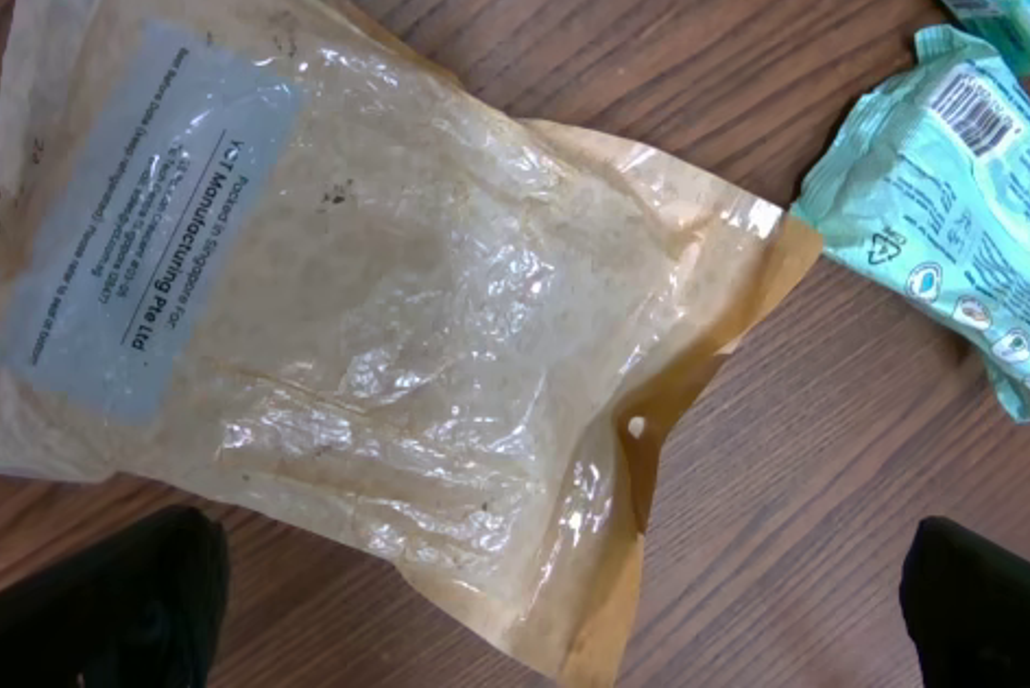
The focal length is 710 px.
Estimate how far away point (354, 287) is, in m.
0.158
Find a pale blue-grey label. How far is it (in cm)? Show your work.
Pixel: (153, 219)
Edge pixels: (61, 392), (227, 50)
Span in the image = √((227 − 61)² + (392 − 50)²) = 380 px
Actual span ≈ 7.8 cm
Depth = focal length × actual span / span in the image = 710 × 7.8 / 380 = 14.6 cm
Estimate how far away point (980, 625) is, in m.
0.079
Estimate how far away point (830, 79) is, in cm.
21.1
